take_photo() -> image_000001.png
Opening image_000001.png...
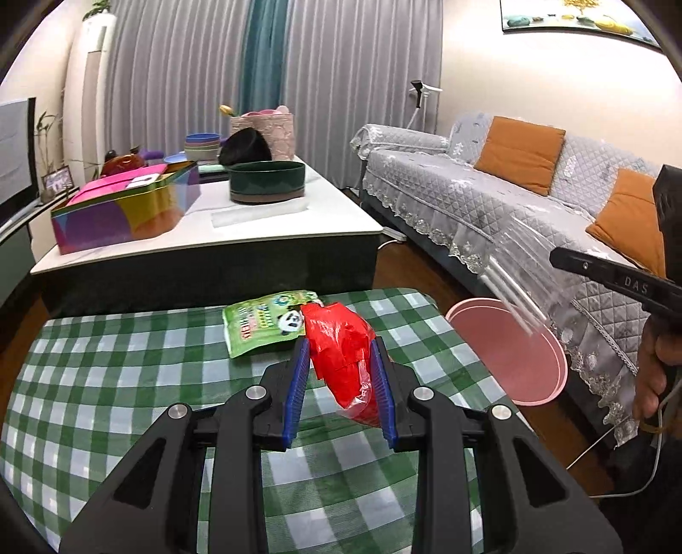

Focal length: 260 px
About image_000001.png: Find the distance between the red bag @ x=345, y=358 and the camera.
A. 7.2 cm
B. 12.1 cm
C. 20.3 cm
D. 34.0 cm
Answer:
B
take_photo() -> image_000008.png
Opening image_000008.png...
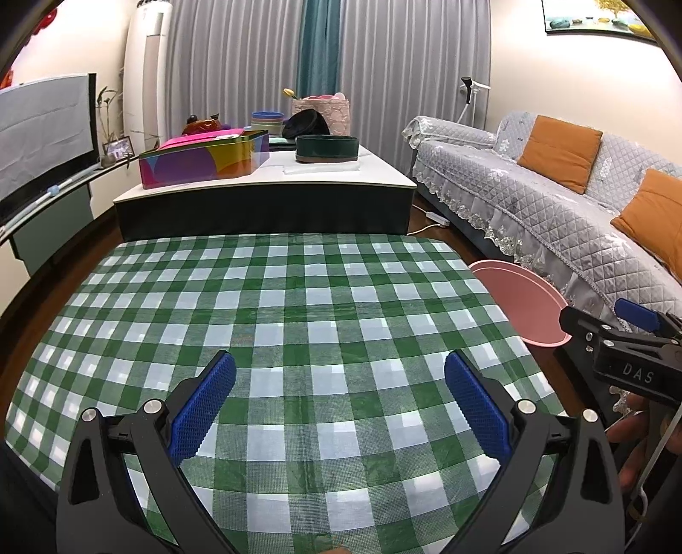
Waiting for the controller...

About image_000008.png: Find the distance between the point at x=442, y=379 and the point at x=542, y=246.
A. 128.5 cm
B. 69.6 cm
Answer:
B
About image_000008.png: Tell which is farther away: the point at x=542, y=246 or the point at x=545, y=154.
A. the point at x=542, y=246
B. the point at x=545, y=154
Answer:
B
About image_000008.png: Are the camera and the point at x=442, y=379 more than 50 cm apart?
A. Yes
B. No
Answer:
B
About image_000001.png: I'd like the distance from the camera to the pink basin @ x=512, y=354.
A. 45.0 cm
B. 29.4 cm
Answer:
A
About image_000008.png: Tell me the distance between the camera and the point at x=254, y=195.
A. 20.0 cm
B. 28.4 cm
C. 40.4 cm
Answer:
C
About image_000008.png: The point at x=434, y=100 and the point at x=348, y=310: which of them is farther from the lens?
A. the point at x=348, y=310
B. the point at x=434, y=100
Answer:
B
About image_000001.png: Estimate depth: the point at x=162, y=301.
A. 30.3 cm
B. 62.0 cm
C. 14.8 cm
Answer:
A
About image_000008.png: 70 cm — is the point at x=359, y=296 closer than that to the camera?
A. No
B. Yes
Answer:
B
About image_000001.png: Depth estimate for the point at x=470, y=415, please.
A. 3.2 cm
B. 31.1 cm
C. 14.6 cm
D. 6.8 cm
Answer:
D
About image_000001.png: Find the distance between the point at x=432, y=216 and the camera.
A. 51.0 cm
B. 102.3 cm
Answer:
B
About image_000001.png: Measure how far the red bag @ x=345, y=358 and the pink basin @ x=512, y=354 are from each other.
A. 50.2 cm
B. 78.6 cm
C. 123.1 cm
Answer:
A
